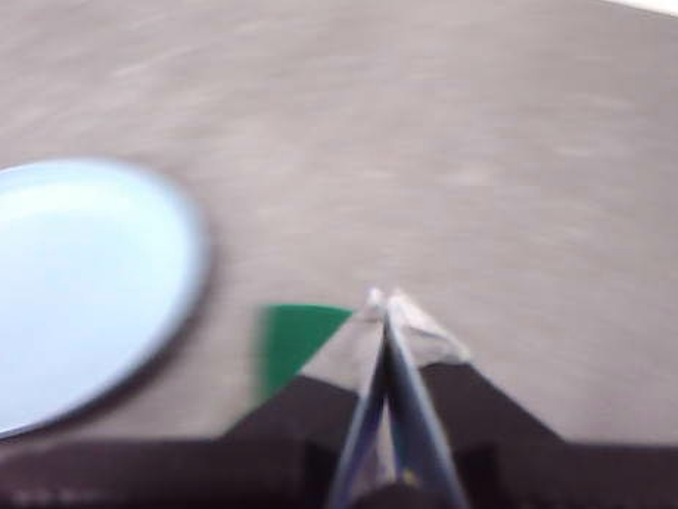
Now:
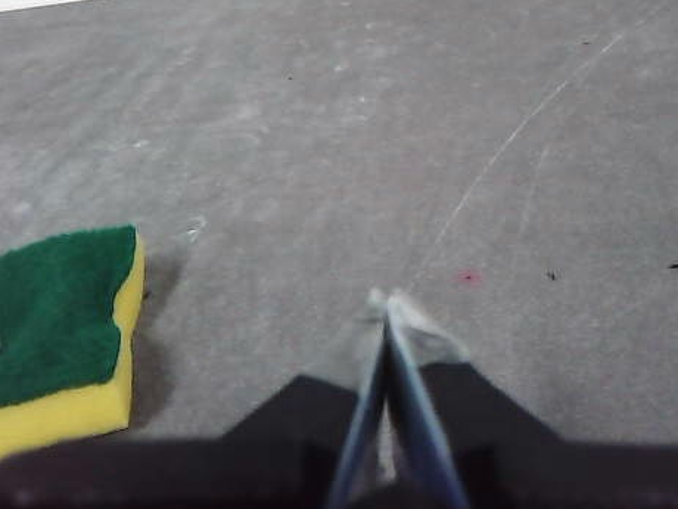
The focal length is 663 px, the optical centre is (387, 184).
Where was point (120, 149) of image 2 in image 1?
[355, 175]
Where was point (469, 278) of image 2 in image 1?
hidden
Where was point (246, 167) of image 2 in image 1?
[467, 251]
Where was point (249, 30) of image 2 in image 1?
[484, 58]
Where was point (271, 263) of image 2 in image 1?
hidden
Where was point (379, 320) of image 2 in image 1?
on the gripper
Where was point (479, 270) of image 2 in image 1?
hidden
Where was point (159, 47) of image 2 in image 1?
[397, 47]
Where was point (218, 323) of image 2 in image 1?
hidden
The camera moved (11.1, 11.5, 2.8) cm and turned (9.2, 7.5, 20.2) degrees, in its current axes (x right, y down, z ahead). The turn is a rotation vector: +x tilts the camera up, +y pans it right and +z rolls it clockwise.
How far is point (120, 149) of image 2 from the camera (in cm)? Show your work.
In image 1: (355, 175)
Lens distortion: small
Corrected for the turn = (355, 175) rotated by (-9.2, -7.5, -20.2) degrees = (285, 308)
Disparity in x = 285 - 120 = 165 px
Pixels from centre = 285 - 387 = -102 px
Depth = (focal length * move right - pixels from centre * move ahead) / disparity = (663 * 11.1 - (-102) * 2.8) / 165 = (7359.3 - (-285.6)) / 165 = 7644.9 / 165 = 46.3 cm
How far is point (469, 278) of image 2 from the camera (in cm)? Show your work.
In image 1: hidden, so can't triangulate
Depth: about 30.4 cm
